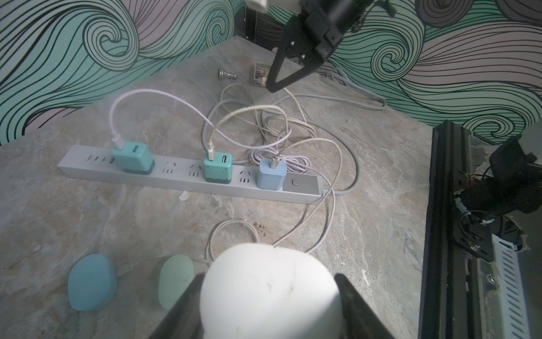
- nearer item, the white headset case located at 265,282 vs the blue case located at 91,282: The white headset case
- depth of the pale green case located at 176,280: 0.238 m
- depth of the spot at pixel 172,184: 0.318 m
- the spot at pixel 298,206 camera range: 0.345 m
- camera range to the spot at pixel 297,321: 0.072 m
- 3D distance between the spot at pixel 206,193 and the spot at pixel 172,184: 0.056 m
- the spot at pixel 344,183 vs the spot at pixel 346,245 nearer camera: The spot at pixel 346,245
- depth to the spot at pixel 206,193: 0.334 m
